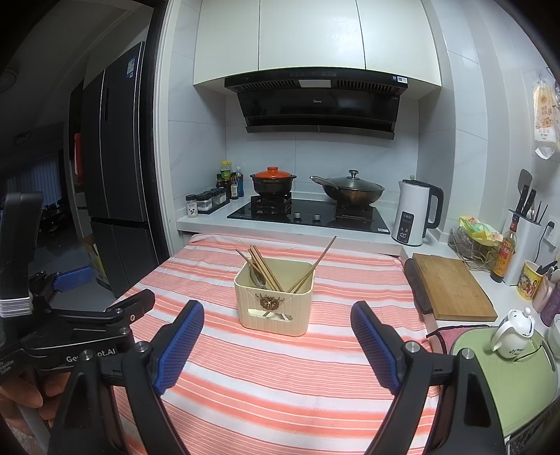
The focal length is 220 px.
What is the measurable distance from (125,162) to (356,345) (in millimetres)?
1273

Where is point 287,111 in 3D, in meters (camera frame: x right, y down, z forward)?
(0.058, -0.719, 1.033)

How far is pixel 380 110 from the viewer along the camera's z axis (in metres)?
0.87

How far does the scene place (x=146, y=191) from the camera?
2.902ft

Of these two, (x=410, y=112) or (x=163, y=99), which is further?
(x=410, y=112)

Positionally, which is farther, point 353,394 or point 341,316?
point 341,316

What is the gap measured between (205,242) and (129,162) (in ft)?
2.06

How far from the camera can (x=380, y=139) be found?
1.08m

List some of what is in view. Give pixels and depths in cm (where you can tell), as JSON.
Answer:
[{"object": "wooden cutting board", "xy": [451, 290], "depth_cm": 42.6}, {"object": "chopsticks", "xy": [265, 267], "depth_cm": 51.4}, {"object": "small teapot", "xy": [512, 332]}]

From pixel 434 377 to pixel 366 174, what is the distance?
1.33 m

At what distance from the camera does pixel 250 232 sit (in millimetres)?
889

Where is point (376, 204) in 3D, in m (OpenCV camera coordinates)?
(0.622, -0.233, 1.227)

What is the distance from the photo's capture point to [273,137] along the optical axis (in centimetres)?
125.7

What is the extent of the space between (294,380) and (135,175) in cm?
111.3

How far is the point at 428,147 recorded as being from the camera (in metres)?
0.86

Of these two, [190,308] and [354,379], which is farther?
[354,379]

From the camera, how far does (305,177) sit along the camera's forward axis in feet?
4.31

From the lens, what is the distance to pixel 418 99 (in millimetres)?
859
